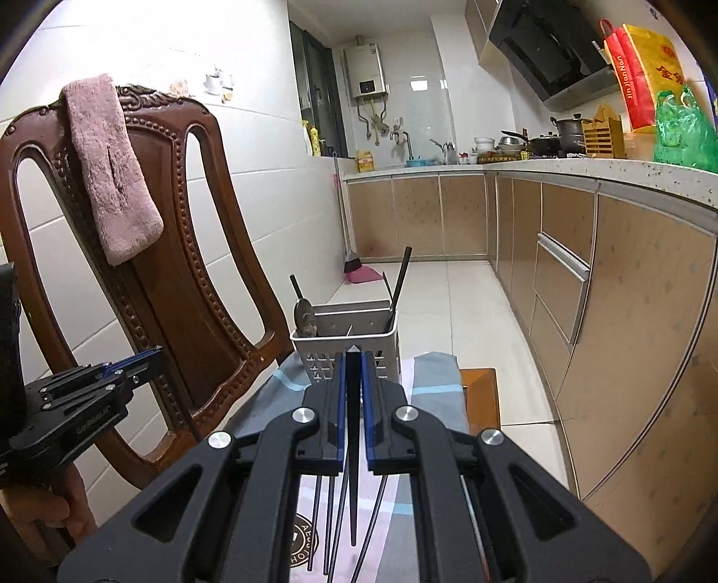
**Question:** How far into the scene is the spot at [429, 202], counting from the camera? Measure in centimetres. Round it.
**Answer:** 206

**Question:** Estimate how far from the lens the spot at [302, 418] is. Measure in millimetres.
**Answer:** 77

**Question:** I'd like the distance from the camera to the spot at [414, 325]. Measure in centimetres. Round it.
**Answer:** 142

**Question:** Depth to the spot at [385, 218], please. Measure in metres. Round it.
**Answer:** 2.23

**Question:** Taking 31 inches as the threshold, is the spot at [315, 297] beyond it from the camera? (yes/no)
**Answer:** yes

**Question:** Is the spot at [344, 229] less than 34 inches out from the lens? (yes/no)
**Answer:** no

